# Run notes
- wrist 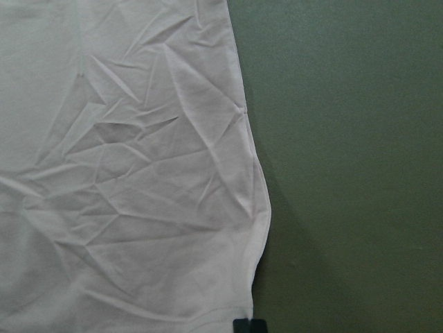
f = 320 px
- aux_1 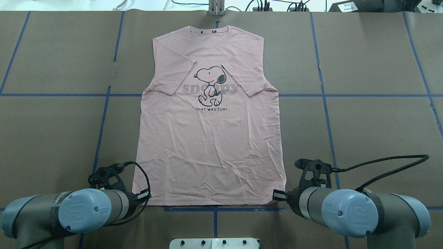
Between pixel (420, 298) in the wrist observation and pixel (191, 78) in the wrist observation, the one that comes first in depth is pixel (420, 298) in the wrist observation.
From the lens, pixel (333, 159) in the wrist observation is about 0.204 m away.
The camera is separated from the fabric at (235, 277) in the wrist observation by 0.200 m.
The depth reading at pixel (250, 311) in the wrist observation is 0.192 m.
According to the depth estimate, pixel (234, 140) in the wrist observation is 0.214 m from the camera.
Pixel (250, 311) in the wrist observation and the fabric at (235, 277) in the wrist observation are 0.021 m apart.
